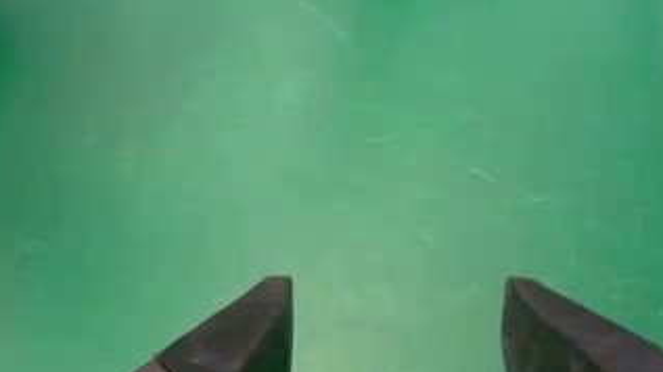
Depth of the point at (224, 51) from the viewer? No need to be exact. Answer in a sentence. The camera is 33 cm from the point at (224, 51).
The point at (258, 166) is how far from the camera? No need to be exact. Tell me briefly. Maybe 28 cm.
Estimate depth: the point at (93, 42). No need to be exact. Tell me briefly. Roughly 33 cm from the viewpoint.
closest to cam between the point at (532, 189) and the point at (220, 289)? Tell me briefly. Going with the point at (220, 289).
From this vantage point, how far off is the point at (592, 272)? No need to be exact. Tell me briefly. Roughly 25 cm from the viewpoint.
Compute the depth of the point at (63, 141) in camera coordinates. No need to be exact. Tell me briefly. About 29 cm from the camera.
